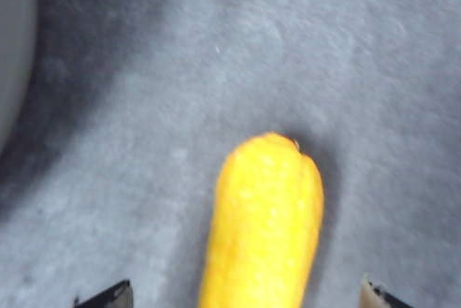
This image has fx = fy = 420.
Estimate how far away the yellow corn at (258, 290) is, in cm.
15.0
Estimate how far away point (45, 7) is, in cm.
19.6
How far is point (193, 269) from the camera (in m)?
0.180
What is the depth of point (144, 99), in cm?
19.0
